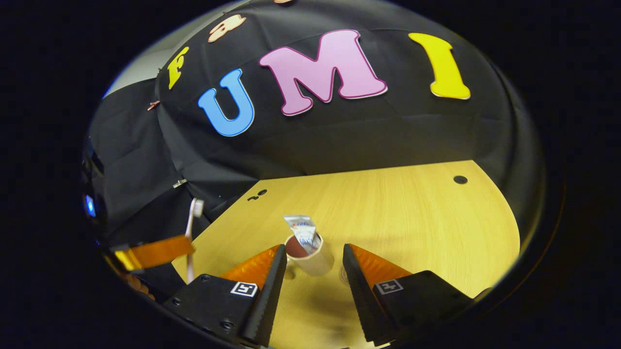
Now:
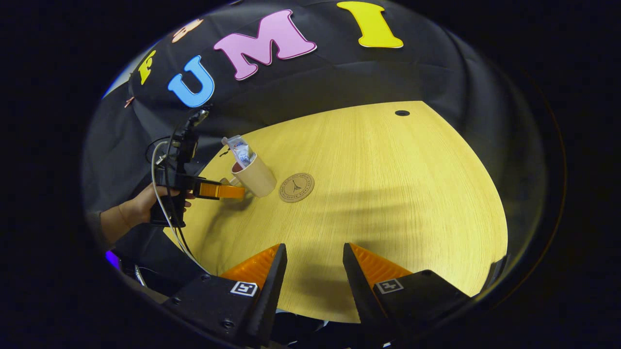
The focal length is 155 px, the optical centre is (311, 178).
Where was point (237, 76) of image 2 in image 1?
[286, 110]
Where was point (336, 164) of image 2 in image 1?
[410, 250]
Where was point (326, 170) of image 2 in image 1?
[400, 257]
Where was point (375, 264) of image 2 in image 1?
on the gripper
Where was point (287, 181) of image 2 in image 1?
hidden
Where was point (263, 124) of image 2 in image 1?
[303, 172]
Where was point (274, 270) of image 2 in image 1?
on the gripper
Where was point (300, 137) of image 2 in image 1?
[357, 202]
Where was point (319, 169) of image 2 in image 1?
[392, 255]
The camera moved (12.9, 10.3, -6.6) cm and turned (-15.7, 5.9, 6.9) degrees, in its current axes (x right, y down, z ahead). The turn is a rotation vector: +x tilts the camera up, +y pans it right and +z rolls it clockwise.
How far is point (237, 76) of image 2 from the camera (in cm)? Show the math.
In image 1: (286, 110)
Lens distortion: too large to triangulate
Depth ≈ 47.1 cm
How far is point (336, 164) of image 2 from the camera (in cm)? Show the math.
In image 1: (410, 250)
Lens distortion: too large to triangulate
Depth ≈ 35.1 cm
